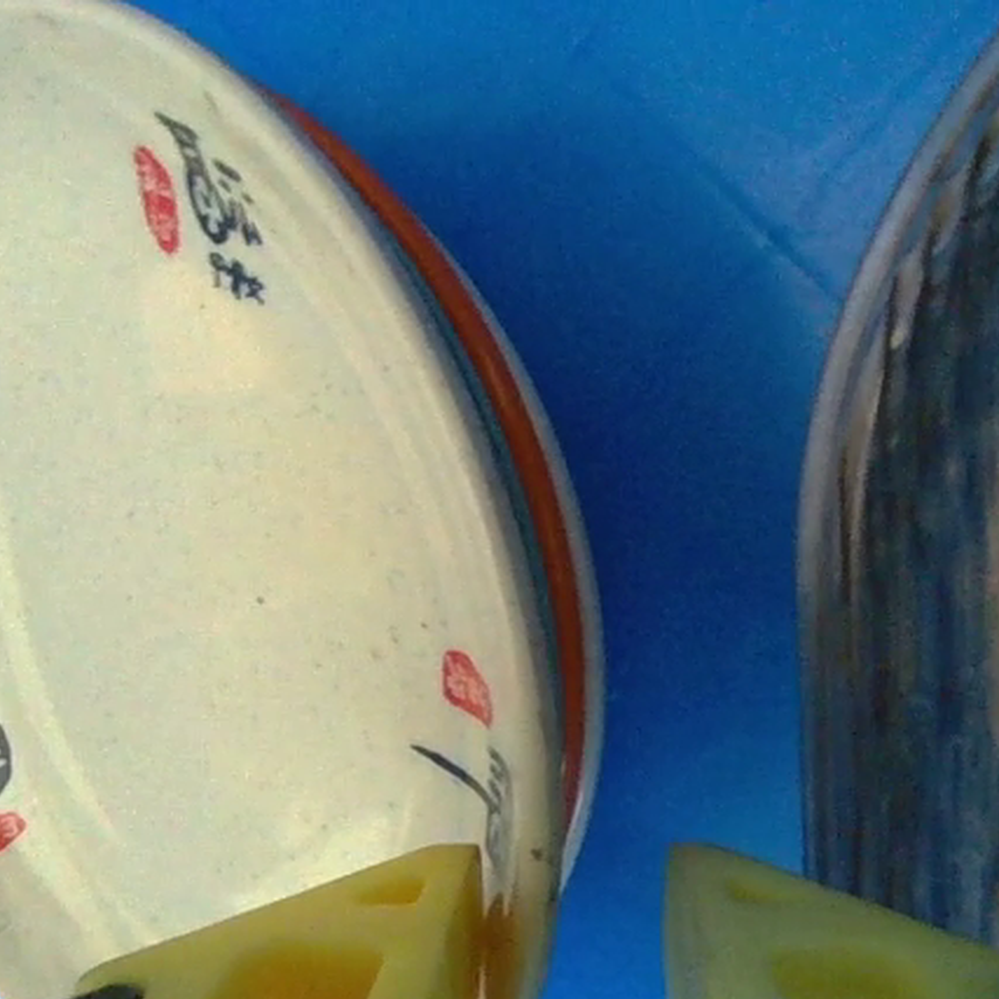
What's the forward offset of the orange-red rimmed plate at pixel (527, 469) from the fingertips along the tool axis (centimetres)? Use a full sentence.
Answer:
For the fingertips to be even with the orange-red rimmed plate at pixel (527, 469), the arm must advance 1.7 centimetres.
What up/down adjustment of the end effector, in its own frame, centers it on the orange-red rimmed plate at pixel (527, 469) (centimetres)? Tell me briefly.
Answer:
The gripper should go 3.9 centimetres up.
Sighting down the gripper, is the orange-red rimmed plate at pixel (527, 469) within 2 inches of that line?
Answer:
Yep
